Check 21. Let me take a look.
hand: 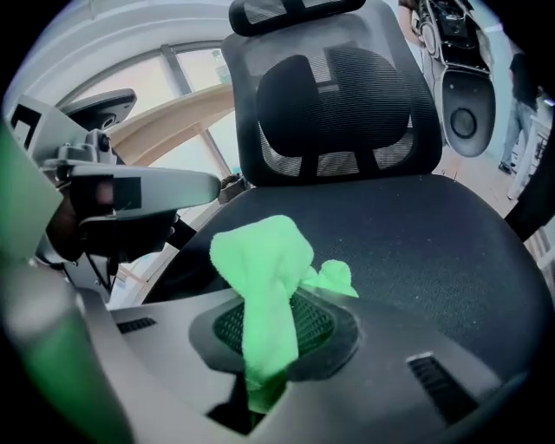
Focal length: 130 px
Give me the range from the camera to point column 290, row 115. ~0.244 m
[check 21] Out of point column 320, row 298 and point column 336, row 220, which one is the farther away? point column 336, row 220
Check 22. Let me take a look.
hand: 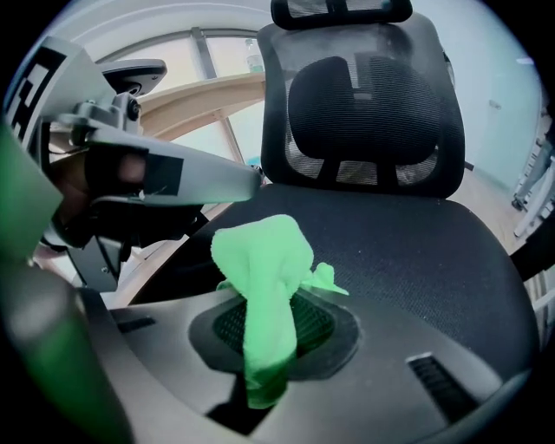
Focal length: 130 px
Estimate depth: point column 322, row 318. ~0.064 m
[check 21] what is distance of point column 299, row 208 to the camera ~0.218 m
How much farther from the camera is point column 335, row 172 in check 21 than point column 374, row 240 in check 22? 0.191 m
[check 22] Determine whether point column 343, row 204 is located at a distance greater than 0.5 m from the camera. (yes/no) no
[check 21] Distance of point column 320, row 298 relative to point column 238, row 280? ~0.054 m
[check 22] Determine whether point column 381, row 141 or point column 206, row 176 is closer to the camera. point column 206, row 176
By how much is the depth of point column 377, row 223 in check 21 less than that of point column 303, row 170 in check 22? 0.190 m
